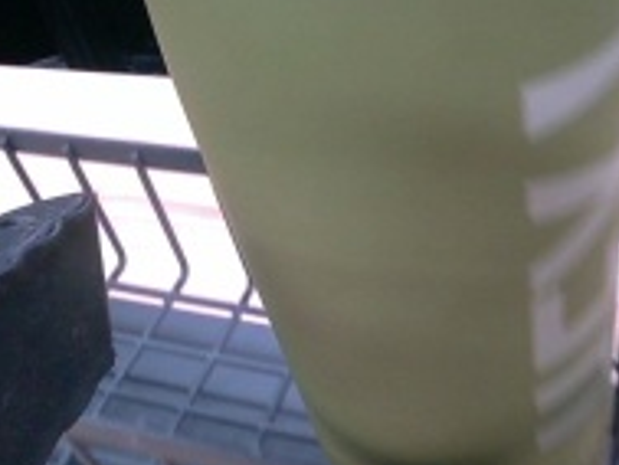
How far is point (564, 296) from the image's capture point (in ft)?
0.355

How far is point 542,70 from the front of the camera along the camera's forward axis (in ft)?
0.267

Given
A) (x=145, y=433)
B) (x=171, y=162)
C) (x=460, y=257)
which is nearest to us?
(x=460, y=257)

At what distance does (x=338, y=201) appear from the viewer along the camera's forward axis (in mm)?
96

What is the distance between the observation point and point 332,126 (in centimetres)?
8.8

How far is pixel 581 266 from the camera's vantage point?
106mm

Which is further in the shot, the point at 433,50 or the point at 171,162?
the point at 171,162

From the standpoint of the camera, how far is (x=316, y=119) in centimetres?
8.8

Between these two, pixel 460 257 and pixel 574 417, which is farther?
pixel 574 417

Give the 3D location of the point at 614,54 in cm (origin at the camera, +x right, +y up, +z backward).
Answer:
(3.9, 2.3, -8.7)

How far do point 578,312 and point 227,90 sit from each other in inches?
2.59

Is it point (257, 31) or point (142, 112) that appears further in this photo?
point (142, 112)

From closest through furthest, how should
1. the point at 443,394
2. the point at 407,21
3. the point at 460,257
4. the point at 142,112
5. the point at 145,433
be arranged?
the point at 407,21, the point at 460,257, the point at 443,394, the point at 145,433, the point at 142,112

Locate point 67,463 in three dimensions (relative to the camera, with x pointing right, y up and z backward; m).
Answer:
(-0.073, -0.070, -0.235)

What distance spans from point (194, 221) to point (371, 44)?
0.963 ft

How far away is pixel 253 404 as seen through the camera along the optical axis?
226 mm

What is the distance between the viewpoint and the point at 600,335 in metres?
0.124

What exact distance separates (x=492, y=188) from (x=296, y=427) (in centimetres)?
14.4

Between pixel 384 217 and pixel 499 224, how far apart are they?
0.051 ft

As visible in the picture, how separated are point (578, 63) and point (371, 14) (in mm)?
27

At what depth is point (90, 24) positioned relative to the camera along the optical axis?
1.582 meters

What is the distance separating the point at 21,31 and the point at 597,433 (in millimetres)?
1586

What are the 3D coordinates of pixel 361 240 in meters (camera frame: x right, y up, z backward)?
(0.008, -0.001, -0.100)
